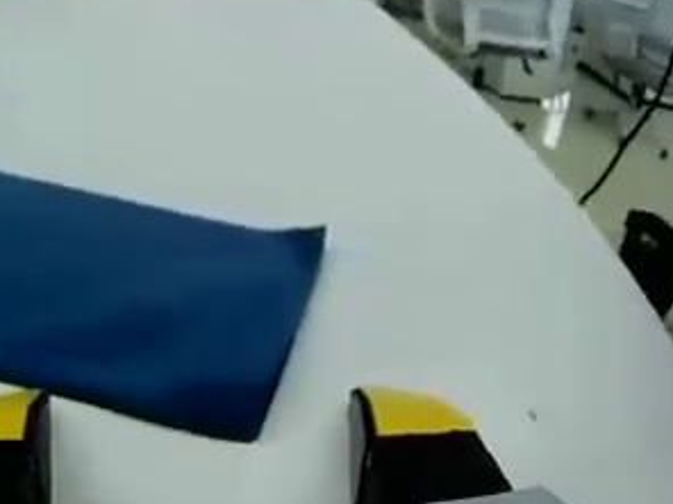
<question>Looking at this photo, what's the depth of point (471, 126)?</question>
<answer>That's 29.6 cm.</answer>
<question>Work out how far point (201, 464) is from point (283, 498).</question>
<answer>About 2.2 cm, straight-line.</answer>
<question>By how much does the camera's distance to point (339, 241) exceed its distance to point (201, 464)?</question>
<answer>Estimated 7.7 cm.</answer>
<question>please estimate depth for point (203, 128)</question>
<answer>It's 24.8 cm away.</answer>
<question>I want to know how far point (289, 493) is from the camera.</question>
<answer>10.9 cm or so.</answer>
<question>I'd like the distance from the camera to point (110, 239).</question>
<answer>Roughly 16.7 cm.</answer>
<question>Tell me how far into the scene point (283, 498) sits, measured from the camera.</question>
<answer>The camera is 10.8 cm from point (283, 498).</answer>
